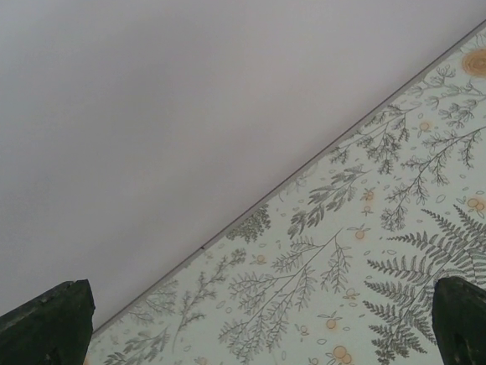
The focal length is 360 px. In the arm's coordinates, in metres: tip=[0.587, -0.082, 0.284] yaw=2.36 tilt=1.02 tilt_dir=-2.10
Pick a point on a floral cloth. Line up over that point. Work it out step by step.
Floral cloth: at (455, 191)
Where the gripper would land: (378, 355)
Error right in the image: about 0.092 m
Error up in the image: about 0.135 m
Image right, in the arm's axes = (cos(yaw), sin(yaw)) = (cos(2.36), sin(2.36)) = (-0.710, 0.704)
Image up, in the arm's axes = (-sin(yaw), cos(yaw)) = (-0.704, -0.710)
Move = error right * image right + error up * image up = 0.092 * (-0.710, 0.704) + 0.135 * (-0.704, -0.710) = (-0.160, -0.031) m
New position = tip + move = (0.587, -0.082) + (-0.160, -0.031) = (0.427, -0.113) m
Length of the move = sqrt((-0.160)^2 + (-0.031)^2) = 0.163 m
Lined up to begin with (within 0.02 m)? 0.163 >= 0.02, so no
